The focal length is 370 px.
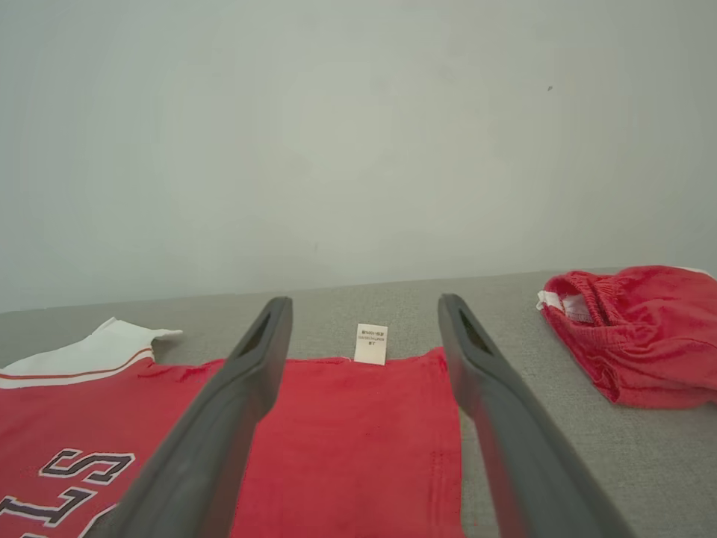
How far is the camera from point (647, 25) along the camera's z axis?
471 mm

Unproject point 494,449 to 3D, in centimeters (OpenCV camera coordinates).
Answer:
(2.6, 3.5, 6.6)

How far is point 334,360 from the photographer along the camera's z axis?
314mm

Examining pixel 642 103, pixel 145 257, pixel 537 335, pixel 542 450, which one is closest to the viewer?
pixel 542 450

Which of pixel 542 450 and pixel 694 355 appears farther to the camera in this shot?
pixel 694 355

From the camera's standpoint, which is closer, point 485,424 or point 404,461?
point 485,424

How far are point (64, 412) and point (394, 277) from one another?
1.567ft

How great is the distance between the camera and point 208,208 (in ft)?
2.111

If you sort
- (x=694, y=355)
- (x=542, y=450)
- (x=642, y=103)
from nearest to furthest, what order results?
(x=542, y=450), (x=694, y=355), (x=642, y=103)

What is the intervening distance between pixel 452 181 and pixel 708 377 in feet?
1.396

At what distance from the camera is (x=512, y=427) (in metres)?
0.066

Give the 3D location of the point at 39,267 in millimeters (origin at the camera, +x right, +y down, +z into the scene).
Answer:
(-628, -2, 735)

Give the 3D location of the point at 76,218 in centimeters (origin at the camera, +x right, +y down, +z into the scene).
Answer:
(-50.9, -9.0, 68.2)

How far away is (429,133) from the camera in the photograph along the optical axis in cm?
55.6

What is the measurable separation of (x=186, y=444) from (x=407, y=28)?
57.8 centimetres

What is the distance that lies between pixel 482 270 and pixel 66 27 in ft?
2.430

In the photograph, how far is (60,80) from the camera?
1.945 feet

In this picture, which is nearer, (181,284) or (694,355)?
(694,355)

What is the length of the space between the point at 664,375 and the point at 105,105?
2.554ft

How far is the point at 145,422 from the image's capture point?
28.2cm

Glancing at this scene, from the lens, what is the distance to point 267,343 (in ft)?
0.298

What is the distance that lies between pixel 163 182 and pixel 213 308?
11.60 inches

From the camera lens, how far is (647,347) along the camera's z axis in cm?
23.5
